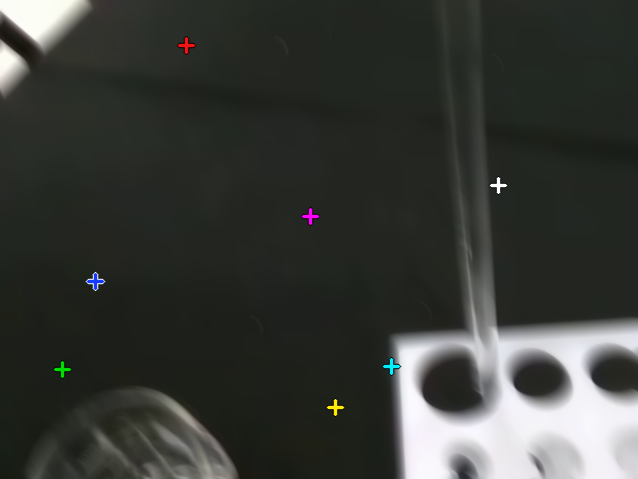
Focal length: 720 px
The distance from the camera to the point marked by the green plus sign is 43 centimeters.
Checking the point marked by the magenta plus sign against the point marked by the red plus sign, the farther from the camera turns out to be the point marked by the red plus sign.
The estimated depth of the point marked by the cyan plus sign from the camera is 39 centimeters.
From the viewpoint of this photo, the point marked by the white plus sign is 46 centimeters away.
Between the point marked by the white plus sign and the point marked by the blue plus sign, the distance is 27 centimeters.
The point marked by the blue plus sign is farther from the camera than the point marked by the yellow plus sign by 9 centimeters.
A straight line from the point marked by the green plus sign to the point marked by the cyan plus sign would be 19 centimeters long.
